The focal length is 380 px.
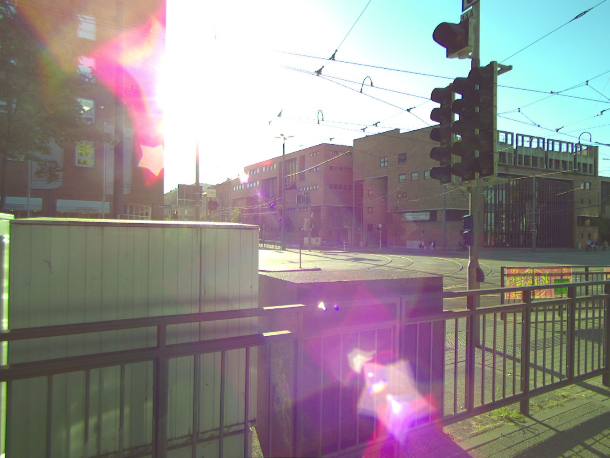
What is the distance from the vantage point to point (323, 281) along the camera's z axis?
12545mm

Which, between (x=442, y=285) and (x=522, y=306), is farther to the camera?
(x=442, y=285)

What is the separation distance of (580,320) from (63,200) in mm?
26785

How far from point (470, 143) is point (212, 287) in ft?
26.9

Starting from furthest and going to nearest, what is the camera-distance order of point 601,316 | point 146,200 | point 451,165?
1. point 146,200
2. point 601,316
3. point 451,165

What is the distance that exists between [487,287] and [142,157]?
77.7ft

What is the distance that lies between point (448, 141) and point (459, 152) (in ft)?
1.08

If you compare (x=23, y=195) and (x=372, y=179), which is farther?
(x=372, y=179)

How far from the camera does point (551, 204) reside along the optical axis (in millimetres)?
69444

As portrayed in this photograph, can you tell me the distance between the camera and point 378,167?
240 feet

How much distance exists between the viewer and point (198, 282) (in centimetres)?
1199

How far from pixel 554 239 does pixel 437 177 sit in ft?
255

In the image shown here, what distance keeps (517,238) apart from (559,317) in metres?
67.5

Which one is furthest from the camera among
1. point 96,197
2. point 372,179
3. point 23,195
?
point 372,179

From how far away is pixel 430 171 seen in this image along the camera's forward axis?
17.5ft

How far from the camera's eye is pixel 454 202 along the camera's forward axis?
63.6 m

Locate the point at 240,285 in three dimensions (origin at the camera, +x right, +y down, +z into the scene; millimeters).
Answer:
(-2002, 1674, 11459)

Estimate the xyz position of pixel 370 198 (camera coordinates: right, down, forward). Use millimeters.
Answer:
(12763, -5764, 74698)

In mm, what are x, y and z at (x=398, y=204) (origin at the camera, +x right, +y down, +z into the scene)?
(17130, -4224, 69687)

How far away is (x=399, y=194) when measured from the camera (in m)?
69.7

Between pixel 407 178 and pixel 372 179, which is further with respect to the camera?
pixel 372 179

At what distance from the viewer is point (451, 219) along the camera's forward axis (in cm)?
6316

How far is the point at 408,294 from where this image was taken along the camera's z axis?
10262mm
